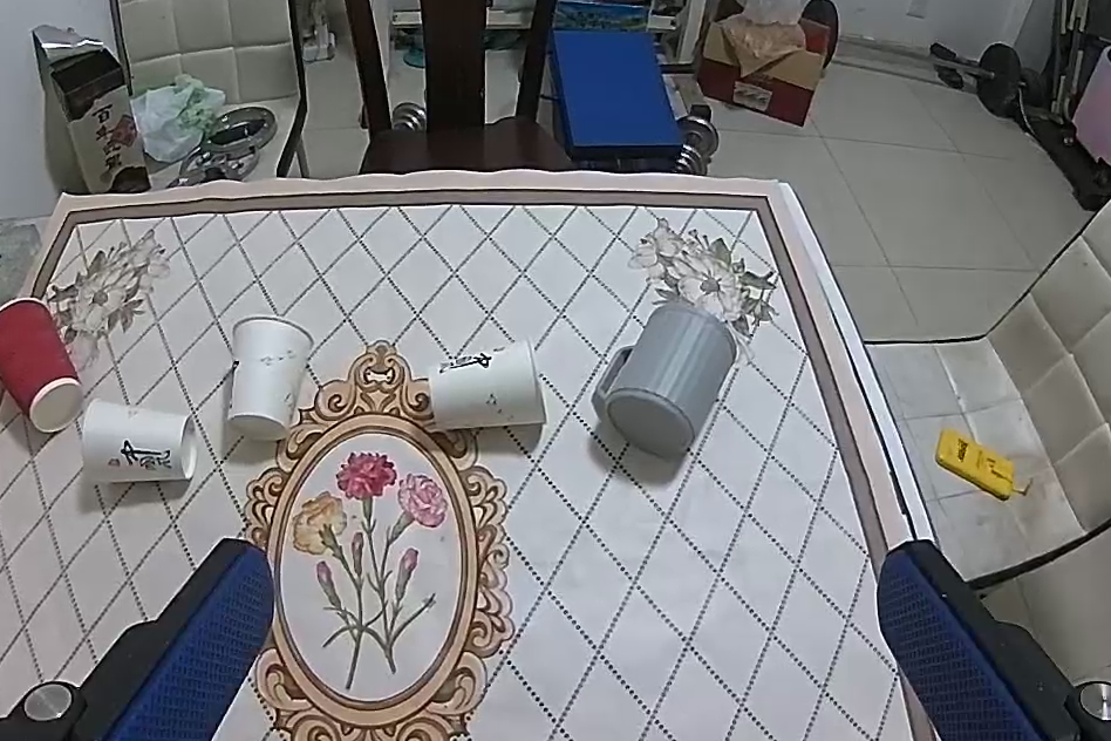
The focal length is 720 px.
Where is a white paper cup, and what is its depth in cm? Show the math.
Position in the image: (474, 391)
Edge pixels: (429, 390), (539, 382)
Apparent size = sqrt((539 - 429)**2 + (390 - 382)**2) = 110 px
Physical size ~ 8.9 cm
Distance = focal length * physical size / apparent size = 720 * 8.9 / 110 = 58.3 cm
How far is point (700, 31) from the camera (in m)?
2.213
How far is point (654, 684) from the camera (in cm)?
48.3
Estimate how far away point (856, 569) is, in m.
0.553
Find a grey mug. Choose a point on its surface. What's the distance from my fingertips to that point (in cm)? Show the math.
Where the fingertips would meet: at (581, 536), depth ~ 12.9 cm
Grey mug: at (655, 391), depth ~ 55.5 cm
Forward = object depth - fingertip depth = 55.5 - 12.9 = 42.6 cm
Right of the fingertips ~ 6.1 cm
Down from the fingertips ~ 0.5 cm
Distance = sqrt(forward**2 + right**2 + down**2) = sqrt(42.6**2 + 6.1**2 + 0.5**2) = 43.0 cm
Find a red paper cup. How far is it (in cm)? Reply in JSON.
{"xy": [25, 348], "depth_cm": 51.8}
